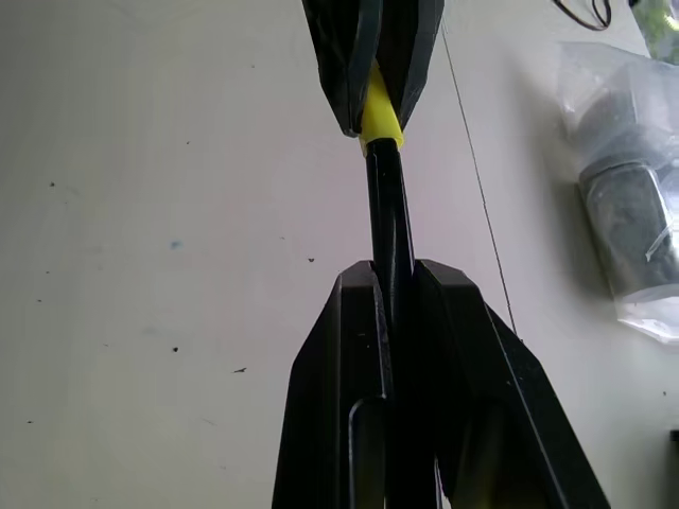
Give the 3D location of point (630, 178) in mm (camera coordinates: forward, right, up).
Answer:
(317, 227, 58)

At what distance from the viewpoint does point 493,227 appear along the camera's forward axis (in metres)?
0.303

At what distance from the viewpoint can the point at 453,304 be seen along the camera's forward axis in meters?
0.070

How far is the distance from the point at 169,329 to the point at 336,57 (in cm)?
13.5

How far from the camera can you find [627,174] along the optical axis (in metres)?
0.319

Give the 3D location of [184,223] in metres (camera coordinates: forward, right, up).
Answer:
(0.203, -0.073, 0.015)

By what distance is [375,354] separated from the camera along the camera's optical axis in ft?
0.205

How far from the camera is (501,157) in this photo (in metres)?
0.339

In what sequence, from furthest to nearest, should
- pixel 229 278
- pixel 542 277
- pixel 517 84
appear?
pixel 517 84
pixel 542 277
pixel 229 278

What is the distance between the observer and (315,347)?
6.9 cm

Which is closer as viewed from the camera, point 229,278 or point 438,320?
point 438,320

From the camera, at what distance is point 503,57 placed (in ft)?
1.318

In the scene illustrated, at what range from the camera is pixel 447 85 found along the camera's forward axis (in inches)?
13.63

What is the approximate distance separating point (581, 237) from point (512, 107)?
5.12 inches

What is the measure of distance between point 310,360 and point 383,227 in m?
0.039

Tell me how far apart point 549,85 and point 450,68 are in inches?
5.31

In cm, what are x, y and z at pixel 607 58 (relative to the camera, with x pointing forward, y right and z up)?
(34.2, 22.5, 16.1)

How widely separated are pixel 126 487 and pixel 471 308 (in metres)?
0.148

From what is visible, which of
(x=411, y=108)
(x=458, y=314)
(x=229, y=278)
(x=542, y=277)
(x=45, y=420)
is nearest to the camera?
(x=458, y=314)

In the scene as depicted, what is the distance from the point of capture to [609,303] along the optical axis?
33.0 centimetres

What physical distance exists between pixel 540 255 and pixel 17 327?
1.048 ft

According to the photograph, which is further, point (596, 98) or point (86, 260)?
point (596, 98)

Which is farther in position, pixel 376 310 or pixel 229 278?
pixel 229 278
